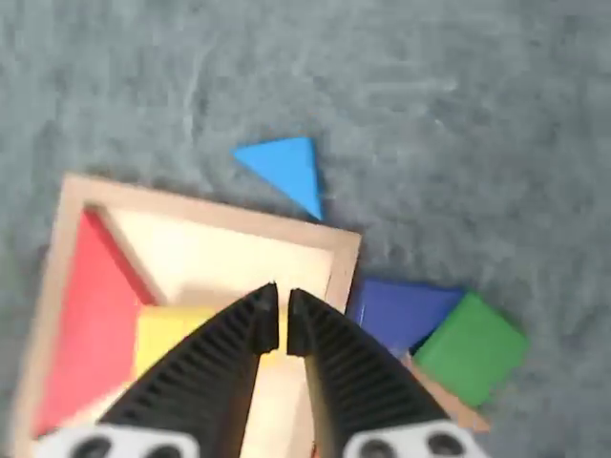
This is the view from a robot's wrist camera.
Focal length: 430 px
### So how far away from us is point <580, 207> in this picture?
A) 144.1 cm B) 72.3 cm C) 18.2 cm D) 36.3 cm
C

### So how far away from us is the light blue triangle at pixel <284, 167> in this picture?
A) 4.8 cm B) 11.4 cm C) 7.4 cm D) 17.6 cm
D

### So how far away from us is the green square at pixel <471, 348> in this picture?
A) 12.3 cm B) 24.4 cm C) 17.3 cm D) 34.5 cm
C

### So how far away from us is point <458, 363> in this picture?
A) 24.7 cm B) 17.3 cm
B

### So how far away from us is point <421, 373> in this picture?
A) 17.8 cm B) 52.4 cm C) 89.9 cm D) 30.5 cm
A

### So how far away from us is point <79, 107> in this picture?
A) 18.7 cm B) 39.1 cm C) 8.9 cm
A

